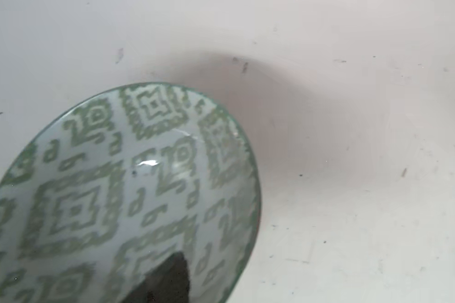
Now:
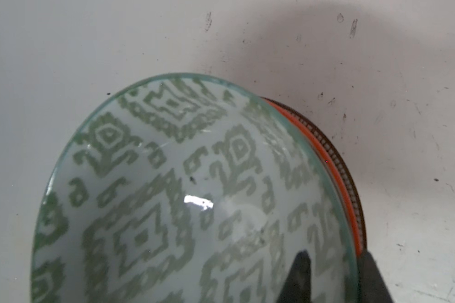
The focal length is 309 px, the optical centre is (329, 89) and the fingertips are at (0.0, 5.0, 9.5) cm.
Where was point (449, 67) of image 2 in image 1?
[311, 98]
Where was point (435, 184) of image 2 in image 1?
[299, 178]
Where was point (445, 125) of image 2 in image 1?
[308, 137]
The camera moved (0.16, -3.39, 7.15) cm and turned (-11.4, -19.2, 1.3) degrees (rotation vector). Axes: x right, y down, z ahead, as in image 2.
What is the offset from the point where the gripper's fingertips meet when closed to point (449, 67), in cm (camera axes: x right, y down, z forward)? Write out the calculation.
In image 1: (311, 98)
Lens distortion: small, but non-square pixels can throw off triangulation
Depth ≈ 18.2 cm
Right of the camera = (x − centre x) × depth / focal length = (449 − 329) × 18.2 / 309 = 7.1 cm
Down from the camera = (y − centre y) × depth / focal length = (67 − 89) × 18.2 / 309 = -1.3 cm
From the fingertips = (right, down, depth) − fingertips = (7.1, -1.3, 18.2) − (0.0, 5.0, 9.5) = (7.1, -6.3, 8.7) cm
Would the fingertips close on that exact spot? no
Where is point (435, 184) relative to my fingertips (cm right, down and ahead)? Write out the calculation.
In image 1: (299, 178)
Lens distortion: small
Corrected for the turn = (299, 178) rotated by (11.4, 19.2, -1.3) degrees = (405, 115)
Disparity in y = 115 − 184 = -69 px
Pixels from centre = 115 − 89 = 26 px
Depth = (focal length × move down − pixels from centre × move ahead) / disparity = (309 × (-3.39) − 26 × 7.15) / (-69) = (-1047.51 − 185.9) / (-69) = -1233.41 / (-69) = 17.9 cm
Right of the camera ≈ 6.2 cm
Down from the camera ≈ 5.2 cm
From the fingertips = (right, down, depth) − fingertips = (6.2, 5.2, 17.9) − (0.0, 5.0, 9.5) = (6.2, 0.2, 8.4) cm
Would the fingertips close on that exact spot? no
